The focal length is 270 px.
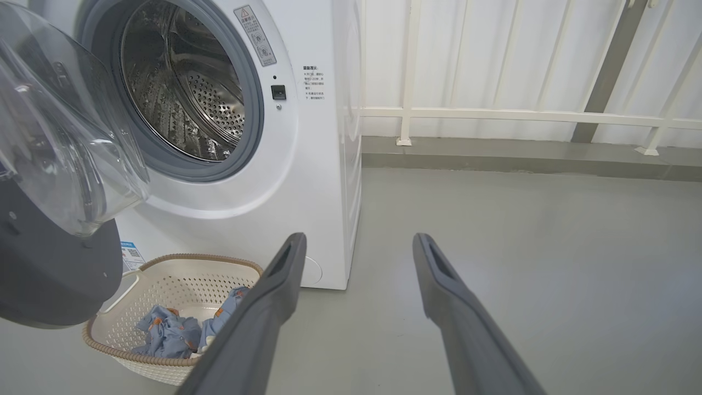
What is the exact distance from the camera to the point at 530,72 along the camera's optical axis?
110.1cm

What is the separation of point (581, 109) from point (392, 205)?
958mm

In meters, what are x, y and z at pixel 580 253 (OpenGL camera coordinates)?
(0.634, -0.157, -0.720)

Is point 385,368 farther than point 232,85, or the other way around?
point 232,85

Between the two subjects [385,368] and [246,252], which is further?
[246,252]

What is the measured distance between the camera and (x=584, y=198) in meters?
0.963

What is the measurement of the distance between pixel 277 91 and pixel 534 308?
67.8cm

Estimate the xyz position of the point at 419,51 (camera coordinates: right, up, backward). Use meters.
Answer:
(0.294, 0.598, -1.115)

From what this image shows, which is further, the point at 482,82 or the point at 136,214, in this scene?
the point at 482,82

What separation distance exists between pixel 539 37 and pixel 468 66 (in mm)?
277

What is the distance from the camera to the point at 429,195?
3.342ft

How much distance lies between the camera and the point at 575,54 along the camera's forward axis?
1043 mm

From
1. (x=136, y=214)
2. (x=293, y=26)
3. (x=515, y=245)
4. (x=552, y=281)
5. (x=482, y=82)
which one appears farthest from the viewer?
(x=482, y=82)

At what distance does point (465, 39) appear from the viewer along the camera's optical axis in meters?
1.073

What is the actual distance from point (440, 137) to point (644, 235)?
0.840m

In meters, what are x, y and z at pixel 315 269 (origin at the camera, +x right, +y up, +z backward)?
(-0.071, -0.158, -0.589)

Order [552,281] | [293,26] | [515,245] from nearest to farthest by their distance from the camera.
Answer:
[293,26] → [552,281] → [515,245]

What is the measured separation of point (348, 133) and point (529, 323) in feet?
1.767

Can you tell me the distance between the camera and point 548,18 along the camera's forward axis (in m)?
0.990

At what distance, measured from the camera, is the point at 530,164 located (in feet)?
3.755

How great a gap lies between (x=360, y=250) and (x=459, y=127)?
0.910 m

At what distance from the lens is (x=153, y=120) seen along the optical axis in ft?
1.836

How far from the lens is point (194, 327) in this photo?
518 mm
